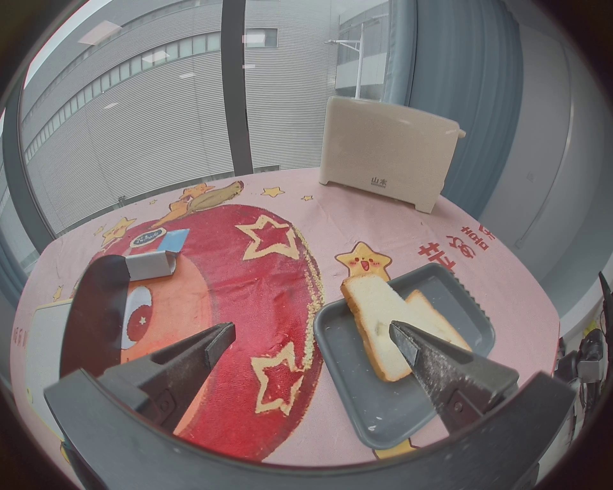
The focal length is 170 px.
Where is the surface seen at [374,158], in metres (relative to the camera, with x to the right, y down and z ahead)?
(0.112, -0.145, 0.252)

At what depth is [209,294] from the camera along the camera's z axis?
0.137 m

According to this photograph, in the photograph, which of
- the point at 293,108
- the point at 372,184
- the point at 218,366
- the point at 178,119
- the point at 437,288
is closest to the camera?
the point at 218,366

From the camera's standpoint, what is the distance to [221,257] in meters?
0.173

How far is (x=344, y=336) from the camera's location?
11.1 cm

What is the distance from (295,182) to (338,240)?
18.8 centimetres

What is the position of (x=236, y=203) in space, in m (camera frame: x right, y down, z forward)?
(-0.118, -0.069, 0.263)

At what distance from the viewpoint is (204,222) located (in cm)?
22.0

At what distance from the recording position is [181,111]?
1.373 feet

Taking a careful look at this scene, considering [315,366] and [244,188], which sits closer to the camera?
[315,366]

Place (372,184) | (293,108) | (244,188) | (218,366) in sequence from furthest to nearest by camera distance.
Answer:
(293,108) > (244,188) > (372,184) > (218,366)

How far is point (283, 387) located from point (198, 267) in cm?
14.0

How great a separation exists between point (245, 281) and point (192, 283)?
2.16 inches

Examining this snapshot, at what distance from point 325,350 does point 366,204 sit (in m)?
0.236

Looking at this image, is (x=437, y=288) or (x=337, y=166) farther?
(x=337, y=166)

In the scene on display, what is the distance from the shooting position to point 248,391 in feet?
0.278

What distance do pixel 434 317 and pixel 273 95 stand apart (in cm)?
78.1

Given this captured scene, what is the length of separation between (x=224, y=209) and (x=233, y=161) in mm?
431

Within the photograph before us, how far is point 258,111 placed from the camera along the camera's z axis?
1.755ft

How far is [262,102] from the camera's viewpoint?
51.6 cm

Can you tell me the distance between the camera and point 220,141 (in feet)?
1.815

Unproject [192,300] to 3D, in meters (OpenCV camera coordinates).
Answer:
(-0.105, 0.051, 0.131)
